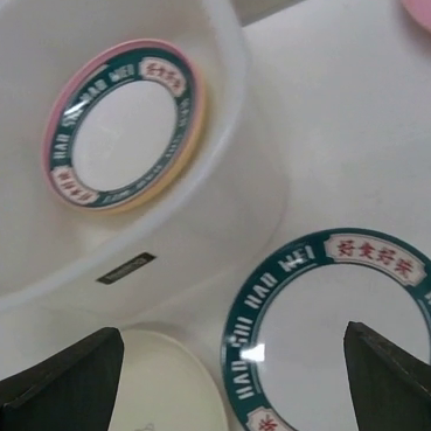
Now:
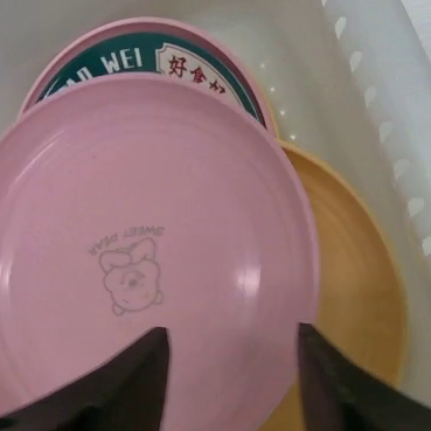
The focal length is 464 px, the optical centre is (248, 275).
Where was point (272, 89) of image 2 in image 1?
[205, 75]
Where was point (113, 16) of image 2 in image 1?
[118, 42]
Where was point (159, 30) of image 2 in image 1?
[141, 45]
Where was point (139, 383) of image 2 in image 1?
on the gripper
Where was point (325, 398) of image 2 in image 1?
on the gripper
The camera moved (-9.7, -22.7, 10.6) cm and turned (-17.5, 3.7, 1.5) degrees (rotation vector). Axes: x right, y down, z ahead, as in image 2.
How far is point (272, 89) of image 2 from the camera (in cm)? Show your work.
In image 1: (205, 75)
Lens distortion: small
Without the rotation = (205, 75) rotated by (17.5, -3.7, -1.5) degrees = (153, -127)
Shift in y = -127 - 89 = -216 px
Pixels from centre = -127 - 275 = -402 px
Depth = (focal length × move down - pixels from centre × move ahead) / shift = (464 × (-22.7) - (-402) × 10.6) / (-216) = (-10532.8 - (-4261.2)) / (-216) = -6271.6 / (-216) = 29.0 cm
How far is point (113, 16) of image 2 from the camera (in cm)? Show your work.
In image 1: (118, 42)
Lens distortion: small
Without the rotation = (118, 42) rotated by (17.5, -3.7, -1.5) degrees = (38, -180)
Shift in y = -180 - 16 = -196 px
Pixels from centre = -180 - 275 = -455 px
Depth = (focal length × move down - pixels from centre × move ahead) / shift = (464 × (-22.7) - (-455) × 10.6) / (-196) = (-10532.8 - (-4823)) / (-196) = -5709.8 / (-196) = 29.1 cm
